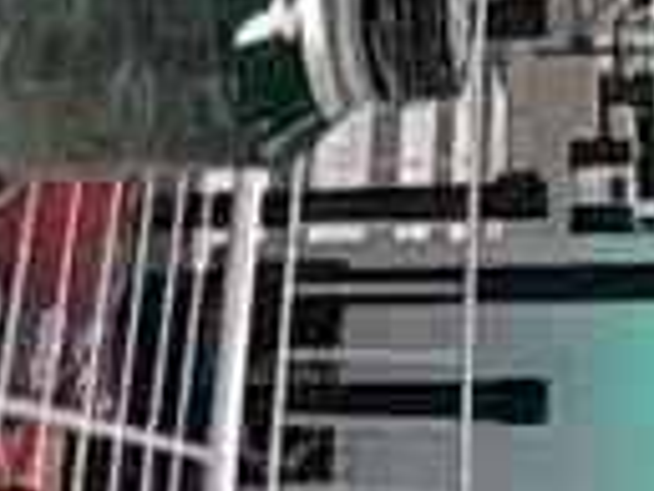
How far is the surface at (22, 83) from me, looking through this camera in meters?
about 0.25 m
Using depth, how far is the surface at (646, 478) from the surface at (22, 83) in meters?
about 1.90 m
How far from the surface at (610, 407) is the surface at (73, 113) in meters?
about 1.90 m
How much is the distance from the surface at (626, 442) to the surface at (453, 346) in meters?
about 0.39 m
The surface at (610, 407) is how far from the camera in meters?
about 2.03 m
